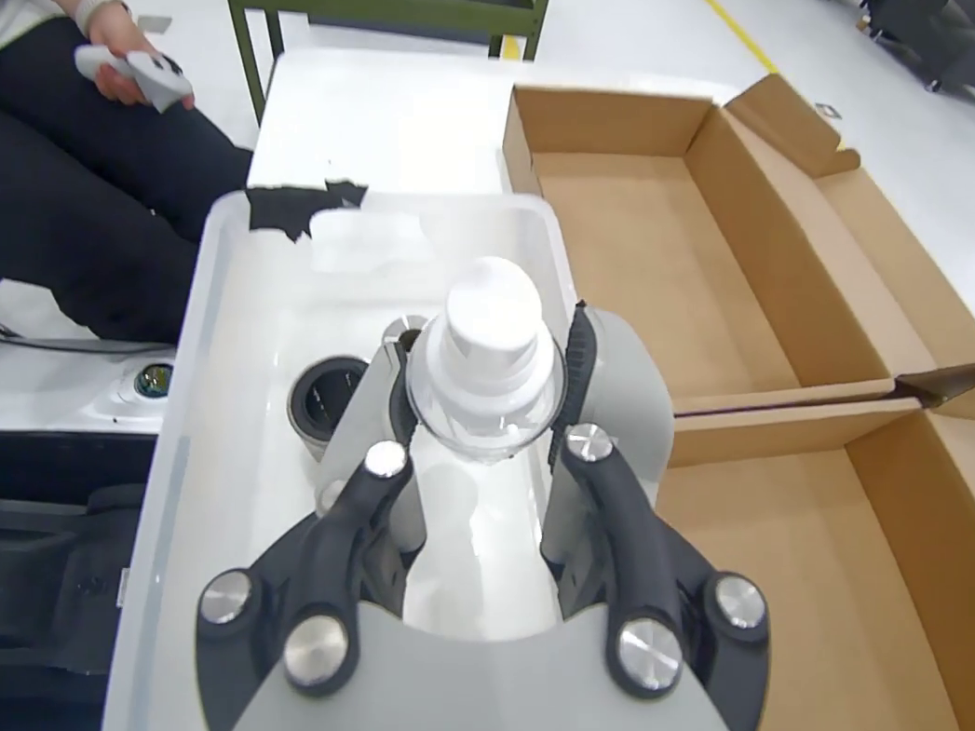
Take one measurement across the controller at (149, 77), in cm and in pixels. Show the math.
Real span ≈ 12.9 cm
Edge pixels: (81, 46), (187, 95)
Span in the image = sqrt((187 - 81)^2 + (95 - 46)^2) = 117 px
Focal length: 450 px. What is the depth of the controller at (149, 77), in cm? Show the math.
Distance from the camera = focal length * real span / span in the image = 450 * 12.9 / 117 = 49.6 cm
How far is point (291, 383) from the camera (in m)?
0.297
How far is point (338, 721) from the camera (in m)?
0.050
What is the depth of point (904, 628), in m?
0.265
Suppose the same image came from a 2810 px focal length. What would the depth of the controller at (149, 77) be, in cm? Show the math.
Distance from the camera = focal length * real span / span in the image = 2810 * 12.9 / 117 = 309.8 cm
